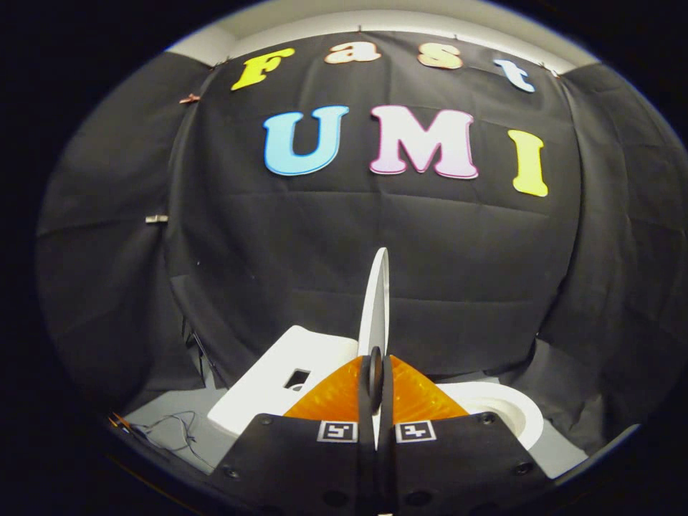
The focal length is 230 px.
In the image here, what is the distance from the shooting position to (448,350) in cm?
76.8

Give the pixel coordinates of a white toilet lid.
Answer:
[375, 304]

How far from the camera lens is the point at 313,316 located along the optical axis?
32.50 inches

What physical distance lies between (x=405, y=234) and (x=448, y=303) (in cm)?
30.8

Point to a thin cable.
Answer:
(172, 426)

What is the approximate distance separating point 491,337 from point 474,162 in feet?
2.490

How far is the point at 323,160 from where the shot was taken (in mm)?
714

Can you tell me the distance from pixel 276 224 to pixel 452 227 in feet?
1.903

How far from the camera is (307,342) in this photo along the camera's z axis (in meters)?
0.461

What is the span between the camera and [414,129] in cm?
64.3

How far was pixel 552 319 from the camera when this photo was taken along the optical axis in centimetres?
70.4

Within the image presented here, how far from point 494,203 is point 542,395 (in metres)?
0.963

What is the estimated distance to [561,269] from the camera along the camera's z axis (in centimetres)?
64.0

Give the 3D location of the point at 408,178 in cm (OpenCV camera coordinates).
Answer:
(19.4, -28.6, 67.4)

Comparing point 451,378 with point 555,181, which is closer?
point 555,181

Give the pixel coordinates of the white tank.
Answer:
(276,383)

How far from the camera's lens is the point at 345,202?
723mm

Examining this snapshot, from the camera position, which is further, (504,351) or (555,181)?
(504,351)

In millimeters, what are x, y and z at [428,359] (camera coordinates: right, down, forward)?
(314, 451, 786)
